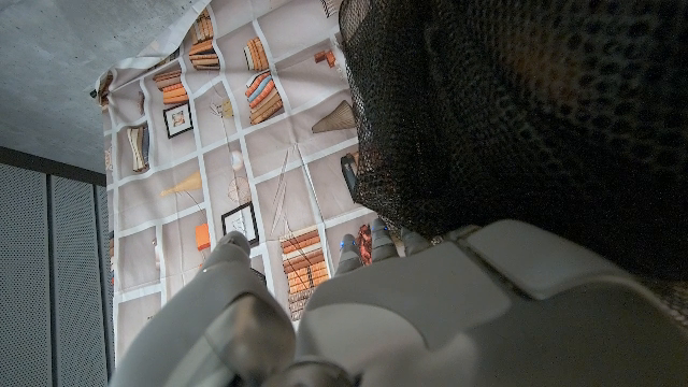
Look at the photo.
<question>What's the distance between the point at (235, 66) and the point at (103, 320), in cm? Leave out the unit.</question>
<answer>132.6</answer>
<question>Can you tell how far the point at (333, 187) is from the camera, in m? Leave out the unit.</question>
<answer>0.610</answer>
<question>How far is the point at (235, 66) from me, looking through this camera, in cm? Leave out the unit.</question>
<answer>76.9</answer>
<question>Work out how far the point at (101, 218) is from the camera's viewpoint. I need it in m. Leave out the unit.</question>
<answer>1.362</answer>
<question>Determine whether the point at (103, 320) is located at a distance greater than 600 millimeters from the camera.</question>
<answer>yep</answer>
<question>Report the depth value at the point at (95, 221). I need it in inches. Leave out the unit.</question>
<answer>52.0</answer>
